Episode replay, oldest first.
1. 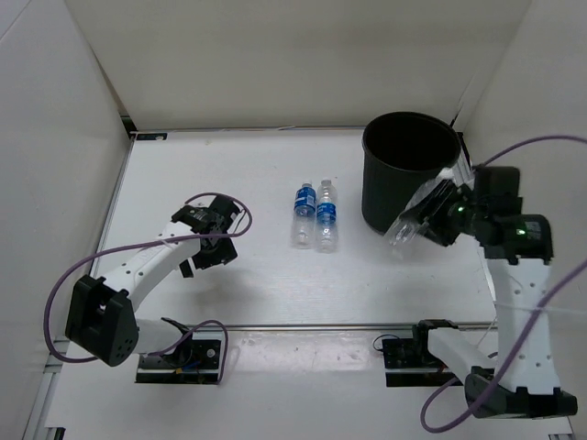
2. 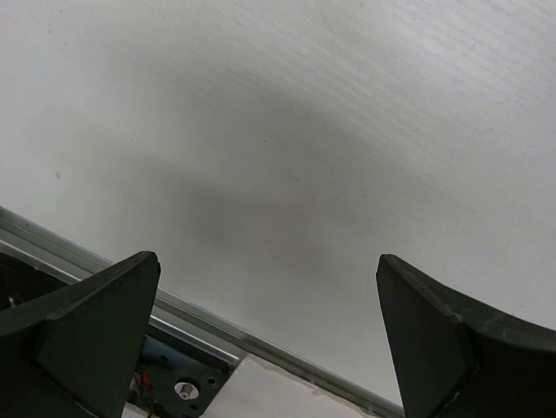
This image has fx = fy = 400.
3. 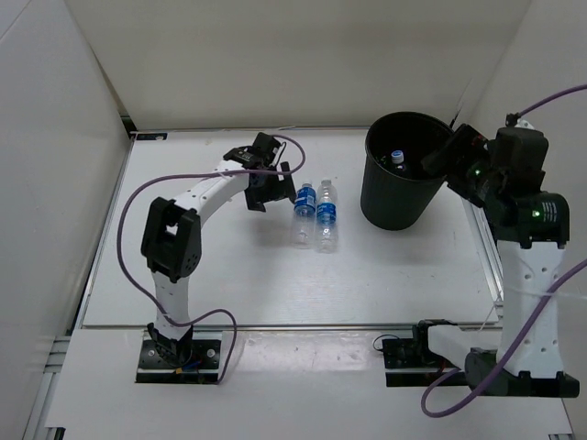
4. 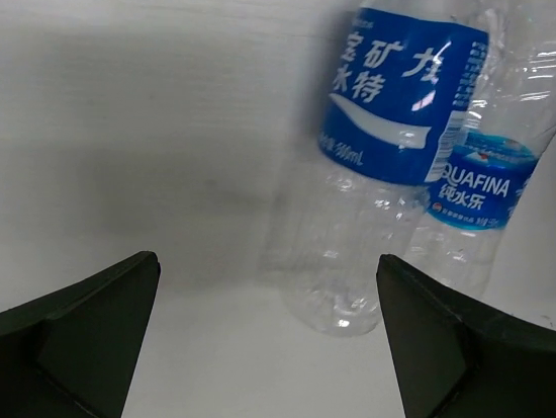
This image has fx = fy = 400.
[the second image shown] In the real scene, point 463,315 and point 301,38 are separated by 15 cm, point to point.
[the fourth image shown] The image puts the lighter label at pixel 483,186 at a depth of 20 cm.
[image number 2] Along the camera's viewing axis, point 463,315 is 9 cm out.
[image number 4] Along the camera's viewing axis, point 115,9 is 17 cm out.
